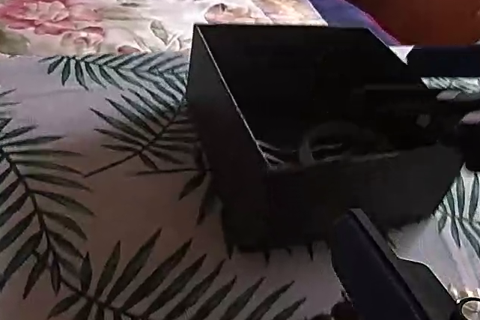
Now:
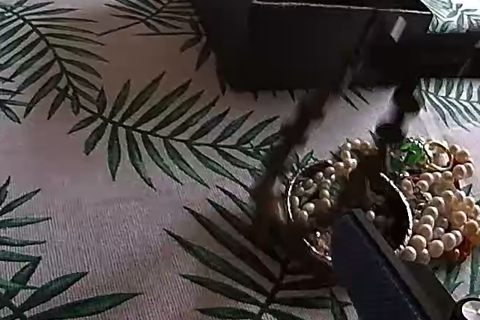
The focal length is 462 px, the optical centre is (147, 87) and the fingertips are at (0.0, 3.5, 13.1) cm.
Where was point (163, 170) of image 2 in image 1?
out of view
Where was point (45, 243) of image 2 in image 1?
out of view
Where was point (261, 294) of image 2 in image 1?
out of view
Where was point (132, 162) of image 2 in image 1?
out of view
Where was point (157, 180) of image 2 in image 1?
out of view
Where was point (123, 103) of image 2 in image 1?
[112, 275]
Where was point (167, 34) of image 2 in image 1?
[165, 172]
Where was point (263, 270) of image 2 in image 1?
out of view
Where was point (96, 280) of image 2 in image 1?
out of view
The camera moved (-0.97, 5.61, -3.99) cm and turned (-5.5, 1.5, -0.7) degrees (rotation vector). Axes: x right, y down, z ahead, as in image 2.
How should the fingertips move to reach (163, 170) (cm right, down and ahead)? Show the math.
In image 1: out of view, so can't triangulate
Depth by eye ≈ 20.6 cm
Right of the camera = (x - centre x) * depth / focal length = (163 - 147) * 20.6 / 462 = 0.7 cm
Down from the camera = (y - centre y) * depth / focal length = (170 - 87) * 20.6 / 462 = 3.7 cm
From the fingertips = (right, down, depth) - fingertips = (0.7, 3.7, 20.6) - (0.0, 3.5, 13.1) = (0.7, 0.2, 7.5) cm
Between the fingers? no
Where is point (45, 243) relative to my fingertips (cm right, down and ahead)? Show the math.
In image 1: out of view, so can't triangulate
Depth by eye ≈ 16.9 cm
Right of the camera ≈ -4.0 cm
Down from the camera ≈ 6.0 cm
From the fingertips = (right, down, depth) - fingertips = (-4.0, 6.0, 16.9) - (0.0, 3.5, 13.1) = (-4.0, 2.5, 3.8) cm
Between the fingers? no
